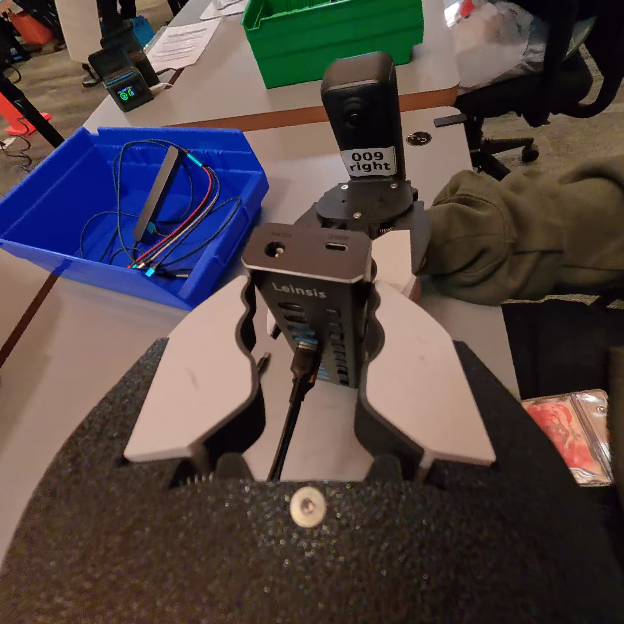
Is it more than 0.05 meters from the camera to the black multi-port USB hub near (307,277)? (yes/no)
yes
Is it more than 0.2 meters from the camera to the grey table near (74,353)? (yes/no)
yes
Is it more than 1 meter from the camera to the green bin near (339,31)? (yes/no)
no
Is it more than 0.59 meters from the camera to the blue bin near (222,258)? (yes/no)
no
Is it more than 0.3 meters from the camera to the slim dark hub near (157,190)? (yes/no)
yes
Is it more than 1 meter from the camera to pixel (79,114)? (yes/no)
yes
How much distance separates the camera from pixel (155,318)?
About 0.363 meters from the camera.
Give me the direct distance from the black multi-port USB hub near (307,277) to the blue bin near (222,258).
Just about 0.255 meters.
